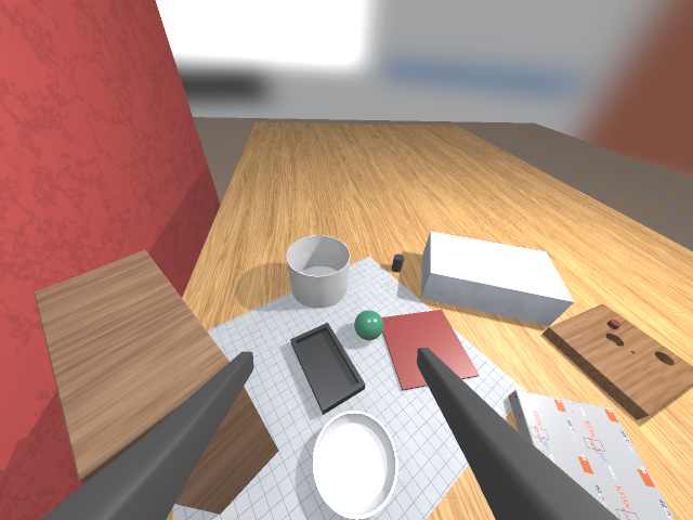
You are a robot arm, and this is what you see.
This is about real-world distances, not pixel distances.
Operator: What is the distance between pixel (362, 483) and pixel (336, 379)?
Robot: roughly 103 millimetres
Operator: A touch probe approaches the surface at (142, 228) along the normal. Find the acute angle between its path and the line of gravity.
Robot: roughly 90 degrees
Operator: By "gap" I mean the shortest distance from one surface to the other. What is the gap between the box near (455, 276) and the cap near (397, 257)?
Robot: roughly 39 millimetres
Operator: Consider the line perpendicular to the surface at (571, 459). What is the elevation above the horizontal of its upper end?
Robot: roughly 90 degrees
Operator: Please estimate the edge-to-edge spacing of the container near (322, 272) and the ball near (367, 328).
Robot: roughly 51 millimetres
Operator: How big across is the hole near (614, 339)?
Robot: roughly 22 millimetres
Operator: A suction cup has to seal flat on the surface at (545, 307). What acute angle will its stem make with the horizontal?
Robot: roughly 0 degrees
